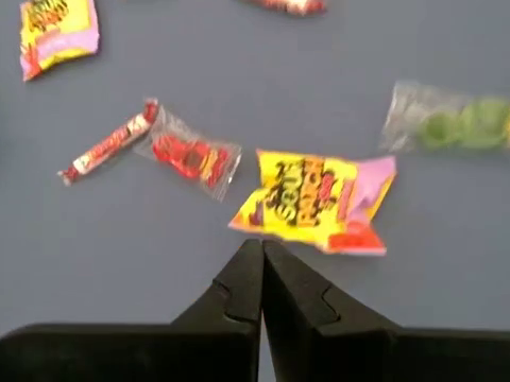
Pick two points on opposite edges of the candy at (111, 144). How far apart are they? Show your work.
Physical span ≈ 9.1 cm
Endpoints: (64, 183), (158, 106)
Apparent span = √((158 - 64)² + (183 - 106)²) = 122 px
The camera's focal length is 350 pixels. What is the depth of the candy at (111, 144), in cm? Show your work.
Distance = focal length · physical span / apparent span = 350 · 9.1 / 122 = 26.1 cm
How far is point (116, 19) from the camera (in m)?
0.278
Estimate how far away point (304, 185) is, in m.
0.185
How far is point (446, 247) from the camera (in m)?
0.177
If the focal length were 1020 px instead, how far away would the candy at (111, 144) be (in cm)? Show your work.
Distance = focal length · physical span / apparent span = 1020 · 9.1 / 122 = 76.1 cm
